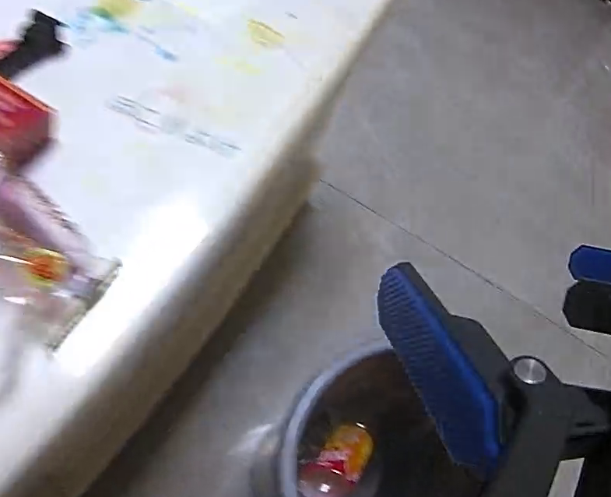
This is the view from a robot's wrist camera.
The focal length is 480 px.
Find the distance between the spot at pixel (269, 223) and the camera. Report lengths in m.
~0.659 metres.
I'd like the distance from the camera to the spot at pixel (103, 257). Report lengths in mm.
~207 millimetres.
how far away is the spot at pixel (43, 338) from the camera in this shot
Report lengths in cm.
~19.0 centimetres.
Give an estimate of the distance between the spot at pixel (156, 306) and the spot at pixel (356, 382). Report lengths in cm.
~35.4 centimetres.
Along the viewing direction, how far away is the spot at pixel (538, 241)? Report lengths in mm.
~947 millimetres.
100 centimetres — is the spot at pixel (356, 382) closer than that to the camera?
Yes.
